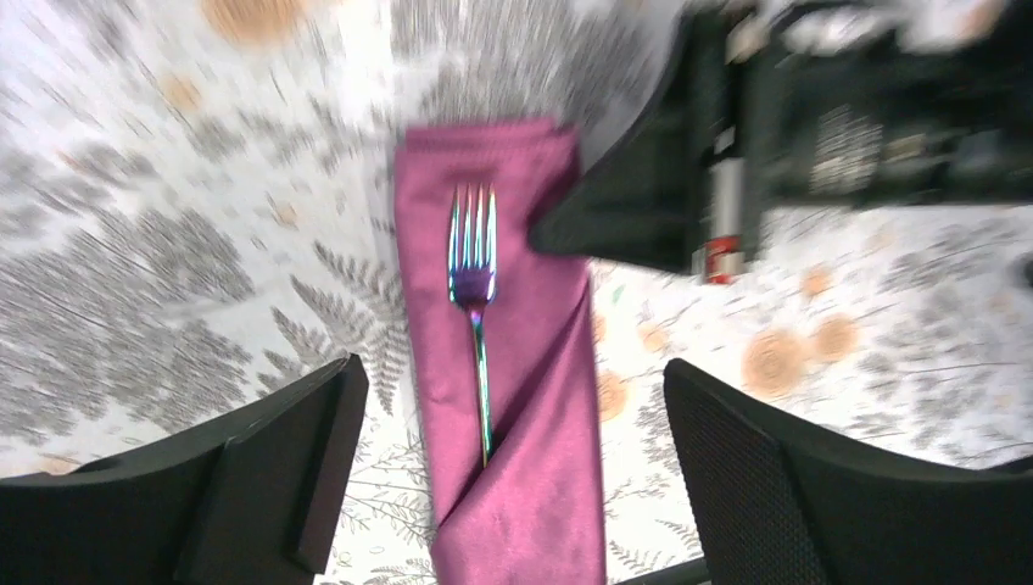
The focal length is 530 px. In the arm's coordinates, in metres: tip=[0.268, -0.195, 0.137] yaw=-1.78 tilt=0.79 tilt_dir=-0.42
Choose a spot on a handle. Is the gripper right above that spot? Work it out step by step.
Handle: pixel (475, 313)
Spot straight below the gripper: (469, 315)
Offset right in the image ≈ 0.003 m
Offset up in the image ≈ 0.000 m
Image right, in the arm's axes = (cos(yaw), sin(yaw)) = (cos(-1.78), sin(-1.78)) = (-0.208, -0.978)
Image up, in the arm's axes = (-sin(yaw), cos(yaw)) = (0.978, -0.208)
Move = offset right · image right + offset up · image up = 0.003 · (-0.208, -0.978) + 0.000 · (0.978, -0.208) = (-0.001, -0.003) m
Goal = tip + move = (0.268, -0.195) + (-0.001, -0.003) = (0.267, -0.198) m
Length of the move = √((-0.001)² + (-0.003)²) = 0.003 m
Lined up (within 0.02 m)? 0.003 < 0.02, so yes
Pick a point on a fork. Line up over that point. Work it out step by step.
Fork: pixel (472, 230)
Spot straight below the gripper: (469, 315)
Offset right in the image ≈ 0.001 m
Offset up in the image ≈ 0.039 m
Image right, in the arm's axes = (cos(yaw), sin(yaw)) = (cos(-1.78), sin(-1.78)) = (-0.208, -0.978)
Image up, in the arm's axes = (-sin(yaw), cos(yaw)) = (0.978, -0.208)
Move = offset right · image right + offset up · image up = 0.001 · (-0.208, -0.978) + 0.039 · (0.978, -0.208) = (0.038, -0.009) m
Goal = tip + move = (0.268, -0.195) + (0.038, -0.009) = (0.306, -0.204) m
Length of the move = √(0.038² + (-0.009)²) = 0.039 m
Lined up to begin with (within 0.02 m)? 0.039 ≥ 0.02, so no
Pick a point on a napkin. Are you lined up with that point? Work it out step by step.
Napkin: pixel (518, 511)
Spot straight below the gripper: (469, 315)
Offset right in the image ≈ 0.025 m
Offset up in the image ≈ -0.101 m
Image right, in the arm's axes = (cos(yaw), sin(yaw)) = (cos(-1.78), sin(-1.78)) = (-0.208, -0.978)
Image up, in the arm's axes = (-sin(yaw), cos(yaw)) = (0.978, -0.208)
Move = offset right · image right + offset up · image up = 0.025 · (-0.208, -0.978) + (-0.101) · (0.978, -0.208) = (-0.104, -0.003) m
Goal = tip + move = (0.268, -0.195) + (-0.104, -0.003) = (0.164, -0.198) m
Length of the move = √((-0.104)² + (-0.003)²) = 0.104 m
Lined up (within 0.02 m)? 0.104 ≥ 0.02, so no
